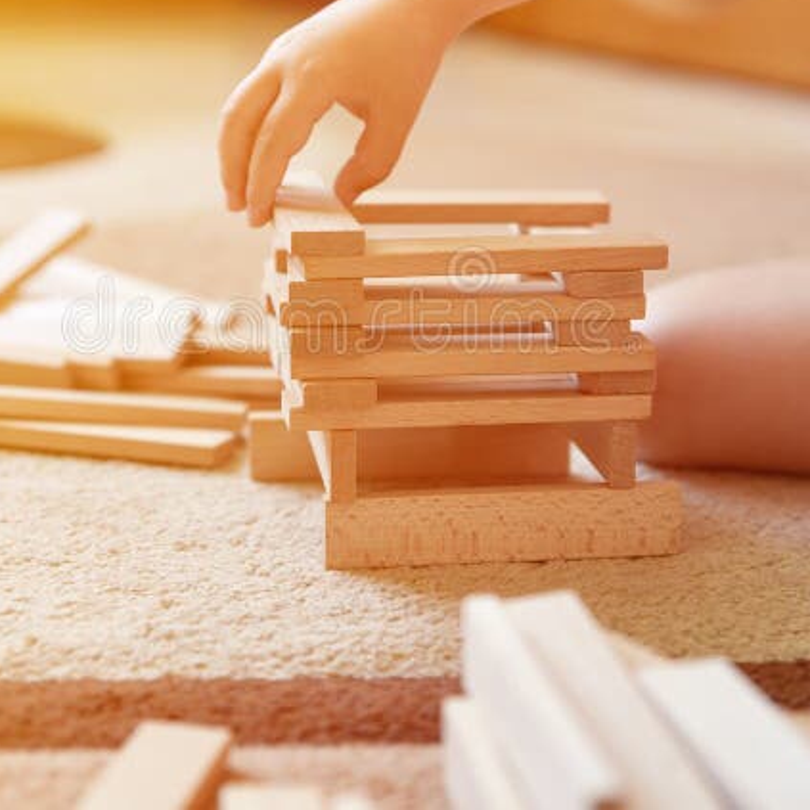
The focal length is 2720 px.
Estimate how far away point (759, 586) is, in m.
0.821
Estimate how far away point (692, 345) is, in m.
0.924
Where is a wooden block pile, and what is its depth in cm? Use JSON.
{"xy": [43, 357], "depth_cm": 96.6}
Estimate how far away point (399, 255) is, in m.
0.813
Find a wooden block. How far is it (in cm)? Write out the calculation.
Position in the image: (489, 257)
Opposite edges: (290, 265), (665, 249)
Apparent size = √((665 - 290)² + (265 - 249)²) = 375 px
Real size ≈ 11.3 cm
Distance from the camera = focal length × real size / apparent size = 2720 × 11.3 / 375 = 82.0 cm
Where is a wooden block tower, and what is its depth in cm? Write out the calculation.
Position in the image: (462, 376)
Opposite edges: (274, 230), (676, 540)
Apparent size = √((676 - 274)² + (540 - 230)²) = 508 px
Real size ≈ 15.6 cm
Distance from the camera = focal length × real size / apparent size = 2720 × 15.6 / 508 = 83.5 cm
